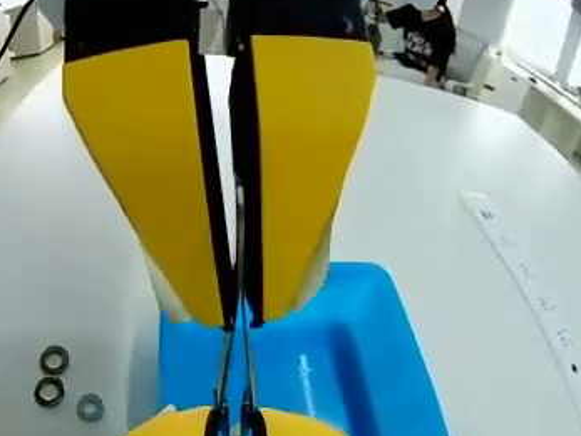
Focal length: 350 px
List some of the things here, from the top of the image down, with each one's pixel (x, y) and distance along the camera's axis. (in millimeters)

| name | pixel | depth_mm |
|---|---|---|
| white cabinet | [34, 36] | 2797 |
| white cabinet | [496, 84] | 2241 |
| metal ring | [46, 358] | 182 |
| metal ring | [49, 391] | 168 |
| metal ring | [91, 406] | 167 |

